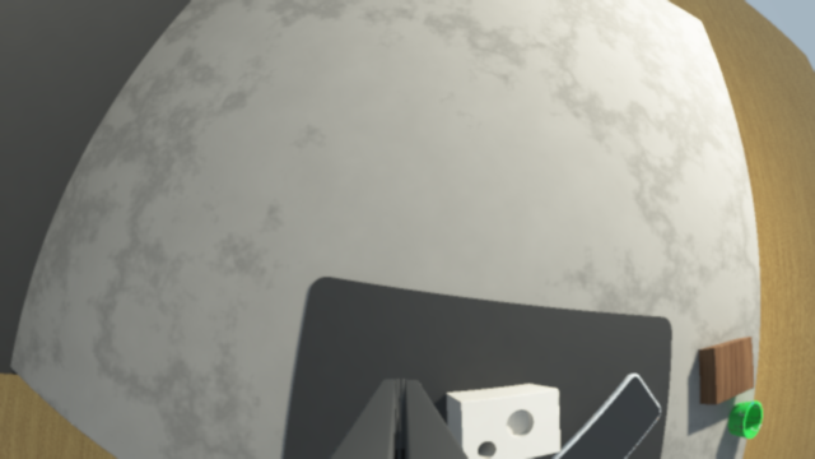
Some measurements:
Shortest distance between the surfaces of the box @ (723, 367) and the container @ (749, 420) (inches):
0.7
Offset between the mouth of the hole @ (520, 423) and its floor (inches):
0.4
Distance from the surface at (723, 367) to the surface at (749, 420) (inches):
5.0
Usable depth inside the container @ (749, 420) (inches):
1.1
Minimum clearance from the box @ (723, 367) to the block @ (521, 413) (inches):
9.3
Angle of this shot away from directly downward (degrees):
19
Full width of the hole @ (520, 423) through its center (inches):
0.9
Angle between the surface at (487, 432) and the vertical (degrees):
90
